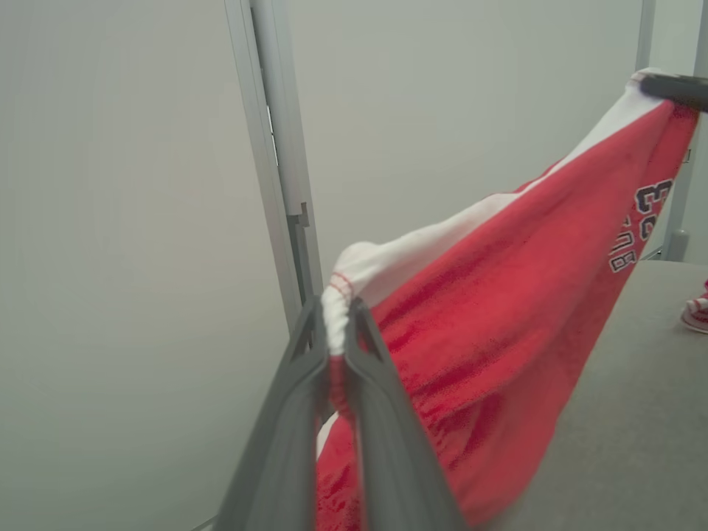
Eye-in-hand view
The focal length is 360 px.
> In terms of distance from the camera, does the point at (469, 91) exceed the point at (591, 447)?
yep
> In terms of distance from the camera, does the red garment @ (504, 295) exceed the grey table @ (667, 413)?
nope
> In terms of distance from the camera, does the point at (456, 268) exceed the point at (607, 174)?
nope
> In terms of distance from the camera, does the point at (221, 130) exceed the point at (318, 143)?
nope
